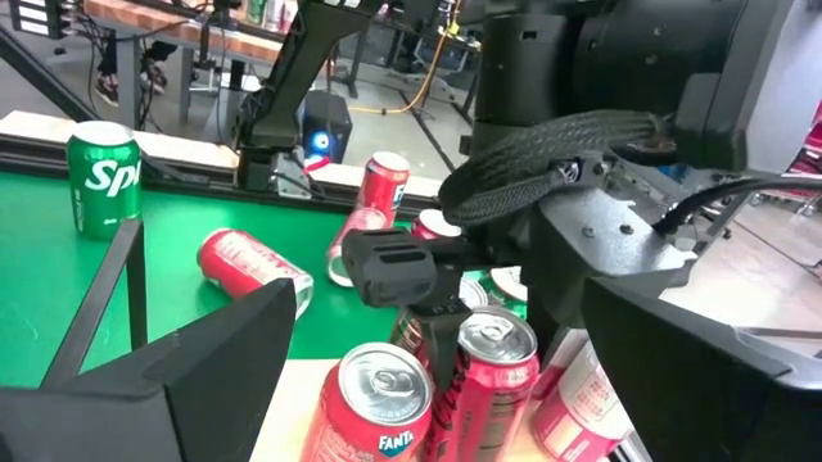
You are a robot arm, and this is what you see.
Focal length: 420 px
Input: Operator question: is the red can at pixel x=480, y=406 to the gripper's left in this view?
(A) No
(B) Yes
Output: A
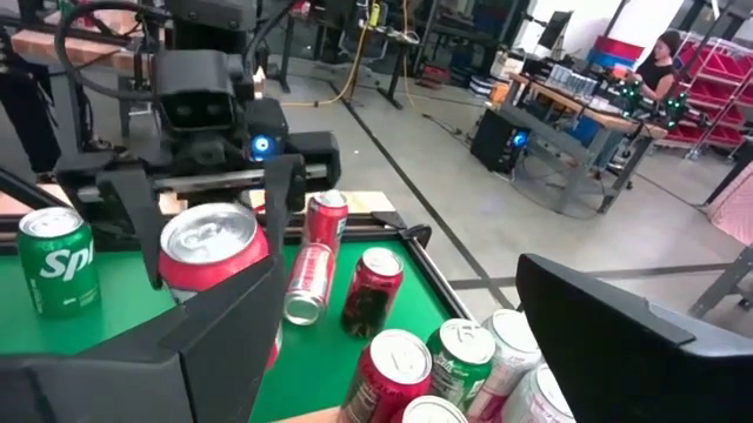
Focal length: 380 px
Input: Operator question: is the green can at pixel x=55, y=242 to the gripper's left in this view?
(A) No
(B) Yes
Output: B
